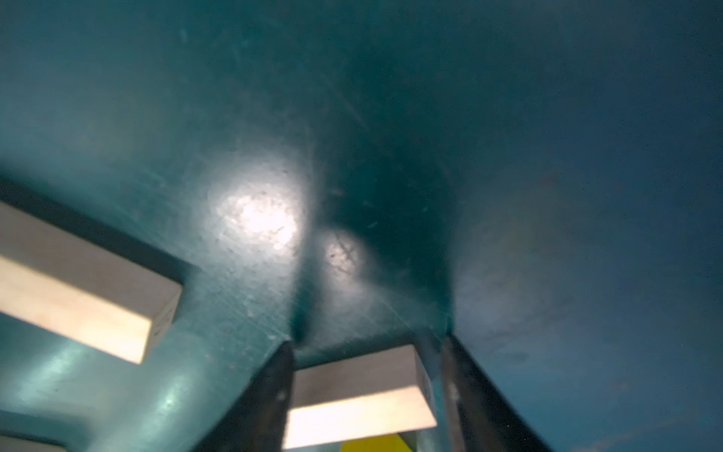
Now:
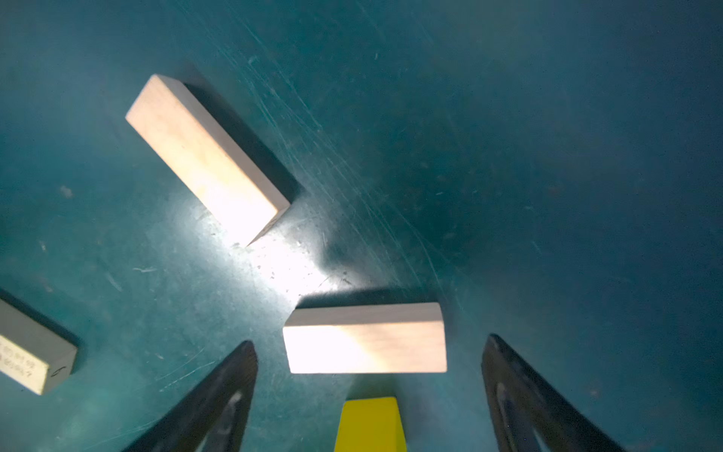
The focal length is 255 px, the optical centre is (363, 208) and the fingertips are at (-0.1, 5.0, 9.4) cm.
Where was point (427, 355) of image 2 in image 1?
[410, 416]
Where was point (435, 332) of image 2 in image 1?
[411, 397]
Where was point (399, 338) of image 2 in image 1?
[371, 408]
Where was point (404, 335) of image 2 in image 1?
[377, 405]
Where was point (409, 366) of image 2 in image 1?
[392, 428]
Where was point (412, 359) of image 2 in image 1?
[395, 422]
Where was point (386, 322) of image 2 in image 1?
[352, 396]
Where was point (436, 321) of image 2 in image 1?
[408, 387]
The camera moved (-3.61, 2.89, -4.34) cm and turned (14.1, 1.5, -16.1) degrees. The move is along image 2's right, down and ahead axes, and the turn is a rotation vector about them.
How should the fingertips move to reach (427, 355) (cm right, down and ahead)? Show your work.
In image 1: (410, 416)
Lens distortion: small
Without the rotation = (410, 416) rotated by (-14.1, -1.5, 16.1) degrees = (329, 555)
Parallax in y = 555 − 355 = 200 px
Pixels from centre = 555 − 208 = 347 px
Depth = (focal length × move down − pixels from centre × move ahead) / parallax = (255 × 2.89 − 347 × (-4.34)) / 200 = (736.95 − (-1505.98)) / 200 = 2242.93 / 200 = 11.2 cm
Right of the camera ≈ 2.9 cm
Down from the camera ≈ 6.1 cm
Offset = (right, down, depth) − fingertips = (2.9, 6.1, 11.2) − (-0.1, 5.0, 9.4) = (3.0, 1.1, 1.8) cm
Between the fingers? maybe
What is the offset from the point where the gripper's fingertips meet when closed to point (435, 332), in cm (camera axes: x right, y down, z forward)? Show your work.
In image 1: (411, 397)
Lens distortion: small
Without the rotation = (411, 397) rotated by (-14.1, -1.5, 16.1) degrees = (337, 525)
Parallax in y = 525 − 332 = 193 px
Pixels from centre = 525 − 208 = 317 px
Depth = (focal length × move down − pixels from centre × move ahead) / parallax = (255 × 2.89 − 317 × (-4.34)) / 193 = (736.95 − (-1375.78)) / 193 = 2112.73 / 193 = 10.9 cm
Right of the camera ≈ 3.1 cm
Down from the camera ≈ 5.0 cm
Offset = (right, down, depth) − fingertips = (3.1, 5.0, 10.9) − (-0.1, 5.0, 9.4) = (3.2, 0.0, 1.5) cm
Between the fingers? maybe
